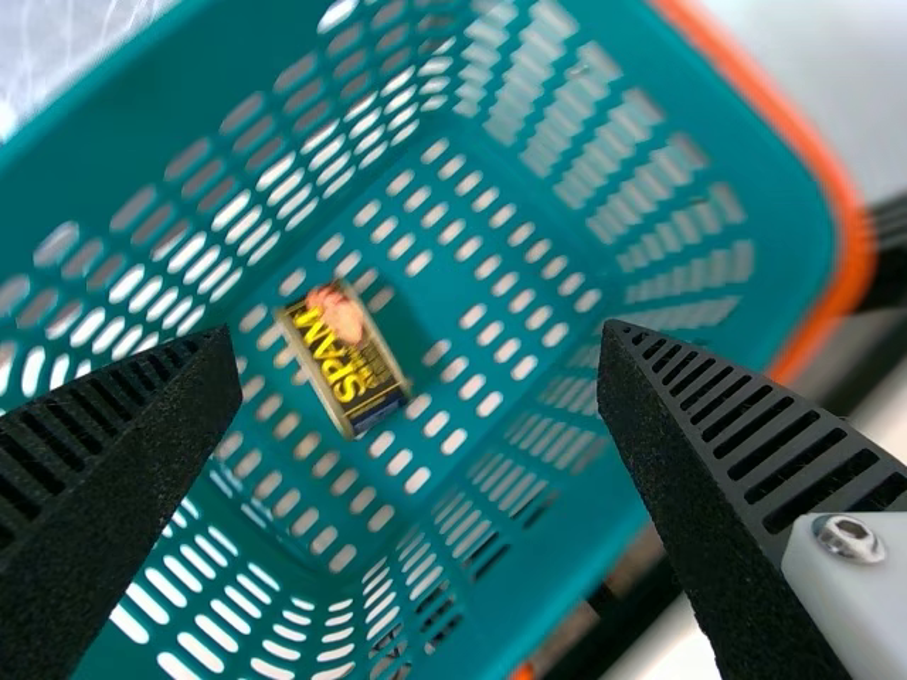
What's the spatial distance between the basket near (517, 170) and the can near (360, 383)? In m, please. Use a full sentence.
The basket near (517, 170) and the can near (360, 383) are 0.201 metres apart.
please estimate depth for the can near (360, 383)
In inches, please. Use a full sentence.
Along the camera's viewing axis, the can near (360, 383) is 13.4 inches out.
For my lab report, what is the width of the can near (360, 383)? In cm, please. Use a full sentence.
The width of the can near (360, 383) is 5.0 centimetres.
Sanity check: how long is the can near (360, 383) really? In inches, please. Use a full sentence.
The longest visible dimension of the can near (360, 383) is 3.6 inches.
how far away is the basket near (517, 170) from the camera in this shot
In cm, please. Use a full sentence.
The camera sees the basket near (517, 170) at a depth of 41.7 centimetres.
